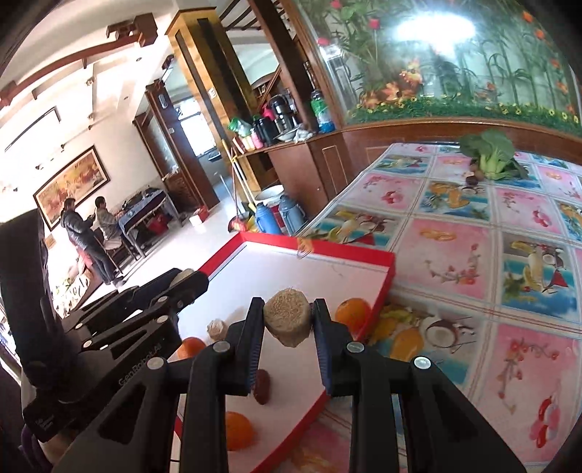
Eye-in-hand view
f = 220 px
<question>What are the camera-frame x, y, z coordinates of the tan round cake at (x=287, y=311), in inches? The axes are x right, y down, z forward.</question>
<answer>(0.0, 1.2, 4.1)</answer>
